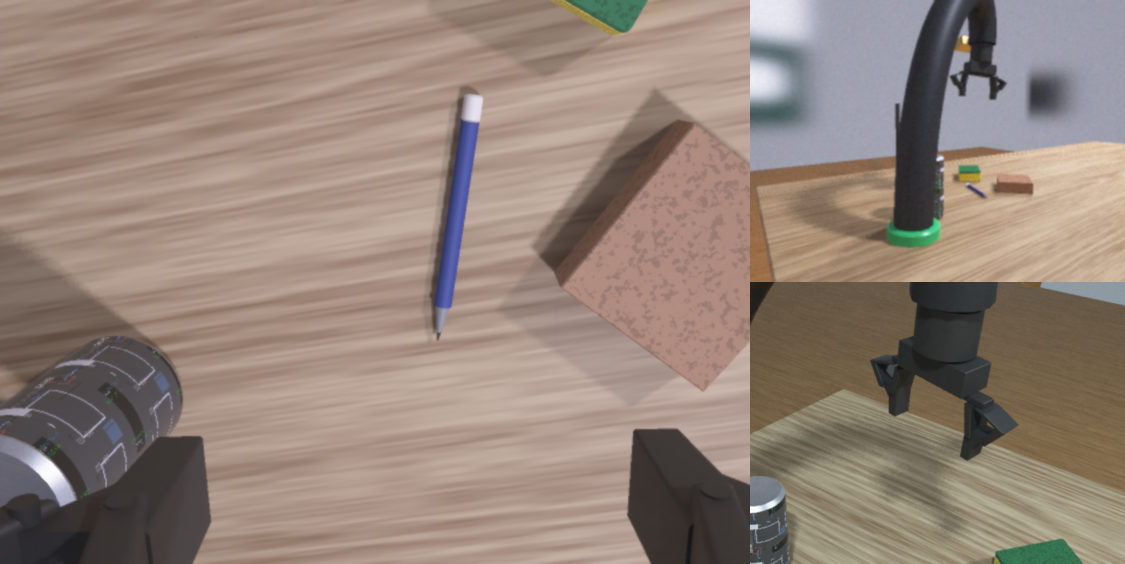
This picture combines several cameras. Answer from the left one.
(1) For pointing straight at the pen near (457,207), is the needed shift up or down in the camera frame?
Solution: up
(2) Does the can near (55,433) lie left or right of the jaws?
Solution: left
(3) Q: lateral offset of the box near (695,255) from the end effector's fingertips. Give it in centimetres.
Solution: right: 12.7cm
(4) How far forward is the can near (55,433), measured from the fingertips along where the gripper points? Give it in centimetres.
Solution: about 14.8cm
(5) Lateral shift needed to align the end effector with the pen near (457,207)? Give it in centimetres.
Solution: right: 2.1cm
